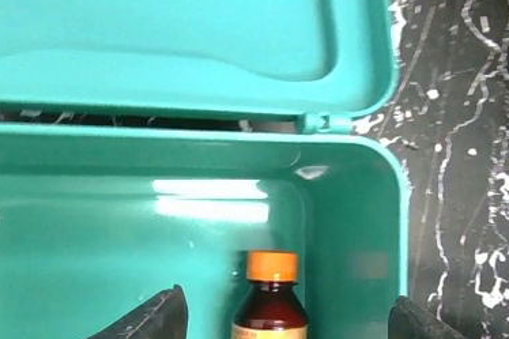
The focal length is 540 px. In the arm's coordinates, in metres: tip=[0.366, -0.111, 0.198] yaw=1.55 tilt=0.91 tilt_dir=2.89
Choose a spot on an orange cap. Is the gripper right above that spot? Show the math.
Orange cap: pixel (266, 264)
Going straight down, the gripper lands at: (204, 270)
Offset right in the image: about 0.028 m
Offset up in the image: about 0.005 m
Image right, in the arm's axes = (cos(yaw), sin(yaw)) = (cos(1.55), sin(1.55)) = (0.021, 1.000)
Image up, in the arm's axes = (-sin(yaw), cos(yaw)) = (-1.000, 0.021)
Move = offset right * image right + offset up * image up = 0.028 * (0.021, 1.000) + 0.005 * (-1.000, 0.021) = (-0.004, 0.028) m
Target = tip + move = (0.366, -0.111) + (-0.004, 0.028) = (0.362, -0.083) m
Distance to move = sqrt((-0.004)^2 + 0.028^2) = 0.028 m
Lined up (within 0.02 m)? 0.028 >= 0.02, so no
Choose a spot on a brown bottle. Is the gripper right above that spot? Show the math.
Brown bottle: pixel (268, 332)
Going straight down, the gripper lands at: (204, 270)
Offset right in the image: about 0.029 m
Offset up in the image: about -0.031 m
Image right, in the arm's axes = (cos(yaw), sin(yaw)) = (cos(1.55), sin(1.55)) = (0.021, 1.000)
Image up, in the arm's axes = (-sin(yaw), cos(yaw)) = (-1.000, 0.021)
Move = offset right * image right + offset up * image up = 0.029 * (0.021, 1.000) + (-0.031) * (-1.000, 0.021) = (0.032, 0.028) m
Target = tip + move = (0.366, -0.111) + (0.032, 0.028) = (0.398, -0.083) m
Distance to move = sqrt(0.032^2 + 0.028^2) = 0.043 m
Lined up (within 0.02 m)? 0.043 >= 0.02, so no
